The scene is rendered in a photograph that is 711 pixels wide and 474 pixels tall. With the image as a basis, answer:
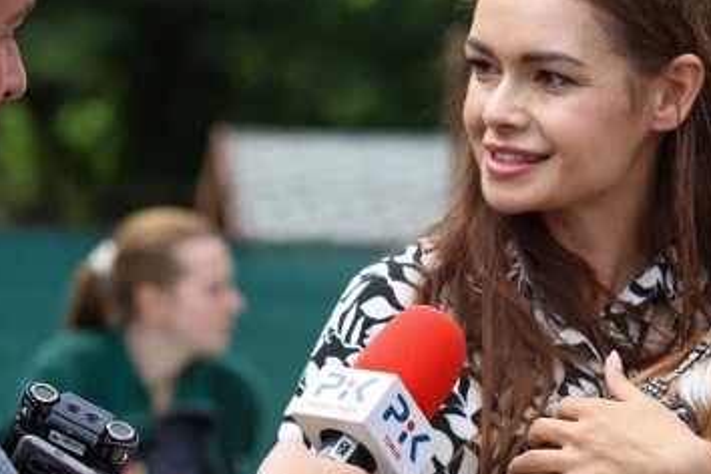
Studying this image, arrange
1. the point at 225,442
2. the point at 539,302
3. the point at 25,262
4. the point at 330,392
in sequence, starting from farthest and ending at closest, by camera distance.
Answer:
1. the point at 25,262
2. the point at 225,442
3. the point at 539,302
4. the point at 330,392

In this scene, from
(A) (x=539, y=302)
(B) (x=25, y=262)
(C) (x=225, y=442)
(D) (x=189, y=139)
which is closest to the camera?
(A) (x=539, y=302)

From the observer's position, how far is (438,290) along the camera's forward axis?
2.60 m

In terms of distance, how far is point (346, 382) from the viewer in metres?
2.18

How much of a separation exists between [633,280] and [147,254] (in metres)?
4.12

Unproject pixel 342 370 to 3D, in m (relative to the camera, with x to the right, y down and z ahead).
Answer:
(-0.02, 0.16, 2.21)

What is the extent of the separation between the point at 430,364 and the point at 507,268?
40 centimetres

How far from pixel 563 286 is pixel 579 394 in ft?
0.59

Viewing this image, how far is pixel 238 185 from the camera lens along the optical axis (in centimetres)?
1217

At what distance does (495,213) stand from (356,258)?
23.2 ft

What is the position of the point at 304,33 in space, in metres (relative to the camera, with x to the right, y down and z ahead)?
(-0.56, -2.25, 20.66)

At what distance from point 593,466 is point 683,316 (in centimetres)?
48

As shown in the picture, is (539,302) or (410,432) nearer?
(410,432)

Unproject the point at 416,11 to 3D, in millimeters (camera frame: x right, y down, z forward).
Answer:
(672, -2472, 20430)

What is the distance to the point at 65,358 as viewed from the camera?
672 cm

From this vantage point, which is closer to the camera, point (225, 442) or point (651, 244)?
point (651, 244)

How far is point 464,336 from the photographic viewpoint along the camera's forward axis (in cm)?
254

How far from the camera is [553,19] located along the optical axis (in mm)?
2556

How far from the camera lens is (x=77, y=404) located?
215 cm

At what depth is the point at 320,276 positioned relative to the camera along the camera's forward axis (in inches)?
384

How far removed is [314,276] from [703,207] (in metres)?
7.04

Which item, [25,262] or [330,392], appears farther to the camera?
[25,262]

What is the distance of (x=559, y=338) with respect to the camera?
2.59 metres
